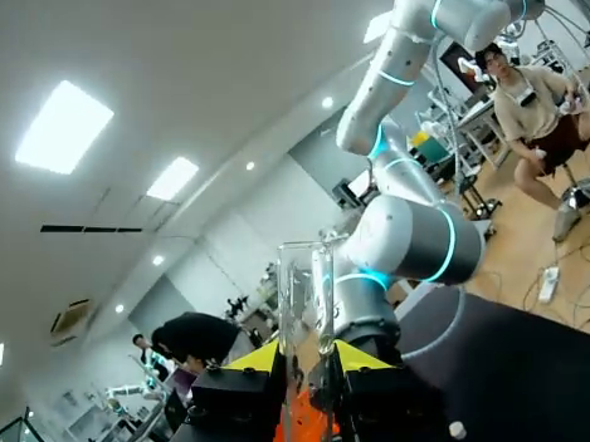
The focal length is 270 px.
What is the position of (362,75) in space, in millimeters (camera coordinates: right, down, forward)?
(1277, -2857, 4536)

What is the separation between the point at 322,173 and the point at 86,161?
13.809 feet

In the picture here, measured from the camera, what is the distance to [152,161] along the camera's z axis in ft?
7.90

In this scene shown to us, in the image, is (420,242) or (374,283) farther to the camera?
(374,283)

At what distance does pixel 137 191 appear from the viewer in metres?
2.55

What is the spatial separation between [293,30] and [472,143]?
331.6 cm

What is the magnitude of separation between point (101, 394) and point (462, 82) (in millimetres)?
9185

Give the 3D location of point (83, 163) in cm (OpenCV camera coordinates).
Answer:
(-165.7, -49.2, 157.9)

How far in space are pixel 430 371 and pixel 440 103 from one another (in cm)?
492.4

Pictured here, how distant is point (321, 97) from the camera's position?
416.2 centimetres

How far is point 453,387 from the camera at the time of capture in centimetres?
30.7

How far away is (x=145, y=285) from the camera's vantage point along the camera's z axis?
4597 millimetres

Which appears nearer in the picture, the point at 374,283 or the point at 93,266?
the point at 374,283

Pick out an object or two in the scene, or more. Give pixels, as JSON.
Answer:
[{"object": "tube", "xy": [303, 308]}]

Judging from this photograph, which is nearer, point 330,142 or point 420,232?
point 420,232

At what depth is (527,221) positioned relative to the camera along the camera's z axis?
4.881 feet

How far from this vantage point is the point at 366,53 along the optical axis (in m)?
3.84

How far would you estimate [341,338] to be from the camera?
0.28m
